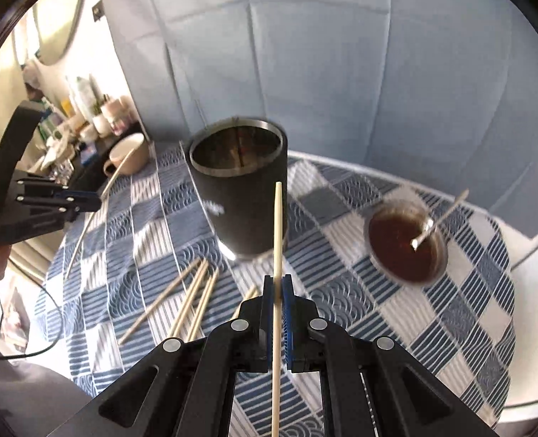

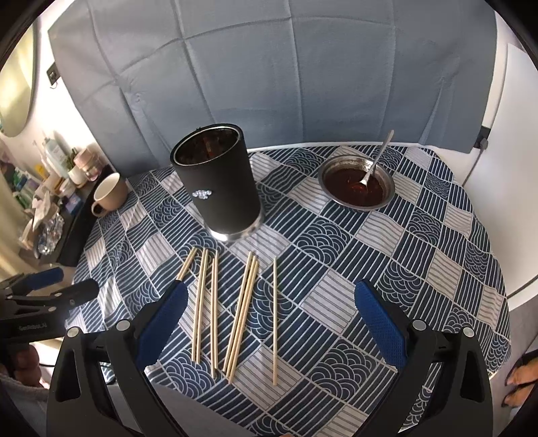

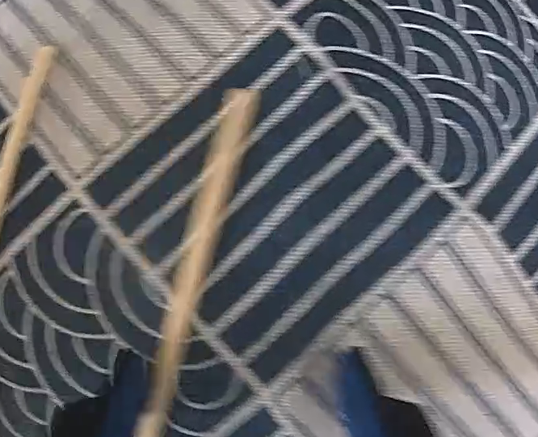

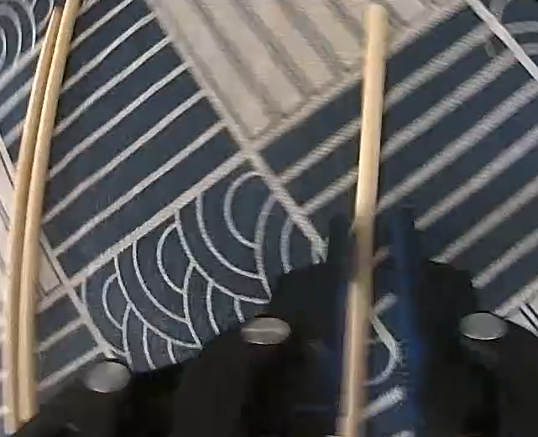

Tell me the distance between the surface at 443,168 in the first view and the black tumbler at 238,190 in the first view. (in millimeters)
391 mm

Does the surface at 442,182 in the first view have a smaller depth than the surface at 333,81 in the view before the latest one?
no

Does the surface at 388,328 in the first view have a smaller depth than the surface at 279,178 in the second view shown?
yes

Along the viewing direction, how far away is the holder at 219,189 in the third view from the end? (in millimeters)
273 mm

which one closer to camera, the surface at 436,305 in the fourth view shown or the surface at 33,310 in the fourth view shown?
the surface at 436,305 in the fourth view shown

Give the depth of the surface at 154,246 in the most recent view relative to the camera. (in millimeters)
147 mm

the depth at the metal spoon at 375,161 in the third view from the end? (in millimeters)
369 mm

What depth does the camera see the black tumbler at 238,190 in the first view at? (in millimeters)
207 mm

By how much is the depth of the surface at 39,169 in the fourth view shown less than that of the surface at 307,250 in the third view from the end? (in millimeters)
173 mm

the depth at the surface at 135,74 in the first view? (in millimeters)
382 mm

